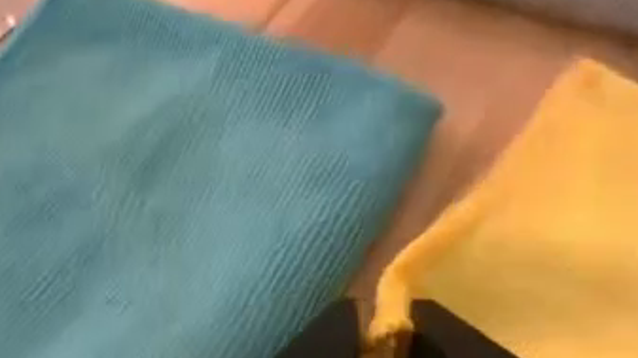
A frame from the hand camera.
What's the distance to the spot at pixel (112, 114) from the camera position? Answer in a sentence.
I'd estimate 19.0 centimetres.
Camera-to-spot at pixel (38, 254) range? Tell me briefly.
Roughly 15.8 centimetres.
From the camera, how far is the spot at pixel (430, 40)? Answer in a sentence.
I'd estimate 22.8 centimetres.
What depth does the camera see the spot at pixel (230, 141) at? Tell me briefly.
Depth: 18.2 centimetres.
